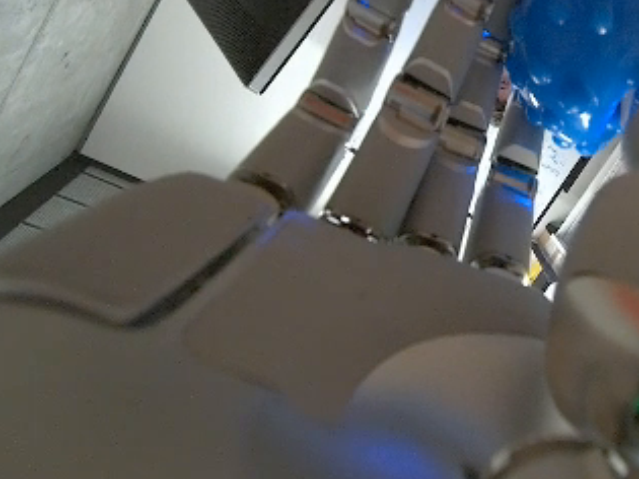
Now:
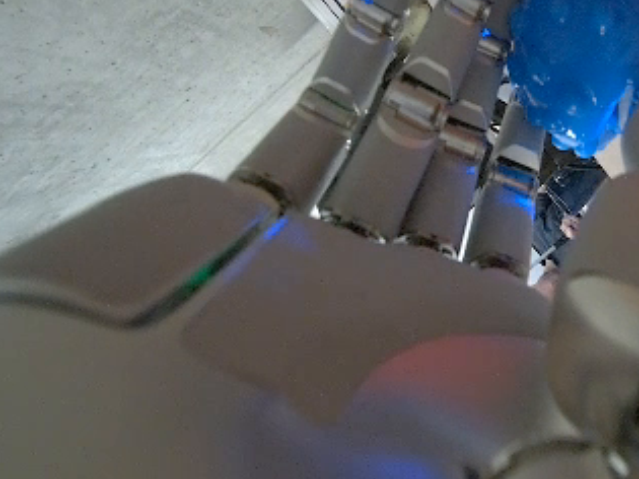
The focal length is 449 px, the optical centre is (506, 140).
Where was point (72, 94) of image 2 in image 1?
out of view
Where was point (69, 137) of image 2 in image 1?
out of view
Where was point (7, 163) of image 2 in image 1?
out of view
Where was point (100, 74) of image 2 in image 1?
out of view
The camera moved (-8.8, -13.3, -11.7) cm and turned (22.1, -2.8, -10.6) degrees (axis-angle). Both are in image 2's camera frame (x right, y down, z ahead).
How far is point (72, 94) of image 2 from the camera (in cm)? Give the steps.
Match in image 1: out of view, so can't triangulate
Depth by eye ≈ 65.0 cm
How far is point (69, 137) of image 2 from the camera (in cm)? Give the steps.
Match in image 1: out of view, so can't triangulate
Depth by eye ≈ 73.7 cm
